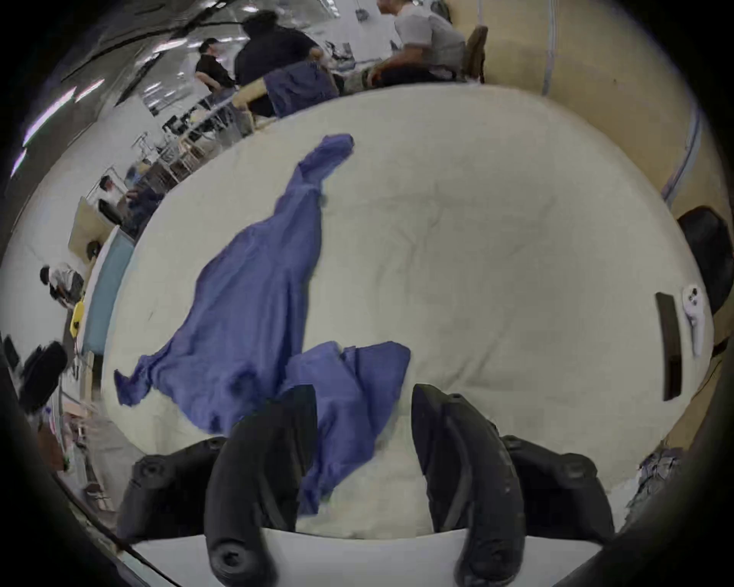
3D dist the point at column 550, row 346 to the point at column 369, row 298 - 7.8 inches
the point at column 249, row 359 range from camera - 8.9 inches
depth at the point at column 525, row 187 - 9.6 inches
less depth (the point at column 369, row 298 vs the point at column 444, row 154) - the point at column 369, row 298
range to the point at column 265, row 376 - 8.1 inches
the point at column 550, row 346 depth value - 6.3 inches
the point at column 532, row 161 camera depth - 10.4 inches
